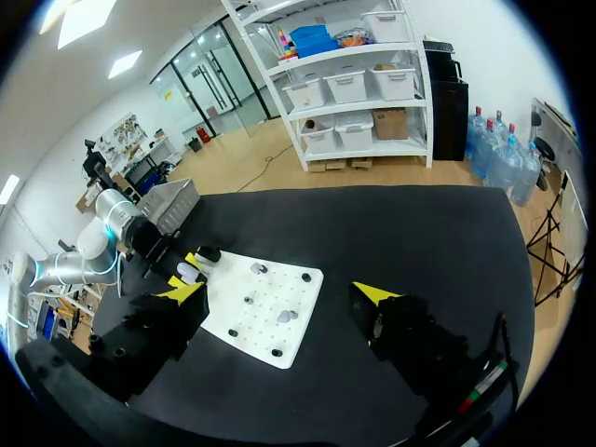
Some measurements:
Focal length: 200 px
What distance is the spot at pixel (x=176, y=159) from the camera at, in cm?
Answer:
Relative to the camera, the spot at pixel (x=176, y=159) sits at a depth of 405.4 centimeters.
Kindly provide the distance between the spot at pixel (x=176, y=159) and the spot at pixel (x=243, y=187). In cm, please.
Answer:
Between the spot at pixel (x=176, y=159) and the spot at pixel (x=243, y=187), the distance is 309.3 centimeters.
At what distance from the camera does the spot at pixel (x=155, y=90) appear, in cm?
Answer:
From the lens, the spot at pixel (x=155, y=90) is about 341.8 centimeters away.
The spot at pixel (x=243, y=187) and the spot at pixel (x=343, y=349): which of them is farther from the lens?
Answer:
As for the spot at pixel (x=243, y=187) and the spot at pixel (x=343, y=349), the farther away is the spot at pixel (x=243, y=187).
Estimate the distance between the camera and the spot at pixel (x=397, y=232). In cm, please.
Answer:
Relative to the camera, the spot at pixel (x=397, y=232) sits at a depth of 28.6 centimeters.
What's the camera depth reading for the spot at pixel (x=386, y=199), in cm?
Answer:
The range from the camera to the spot at pixel (x=386, y=199) is 33.7 centimeters.
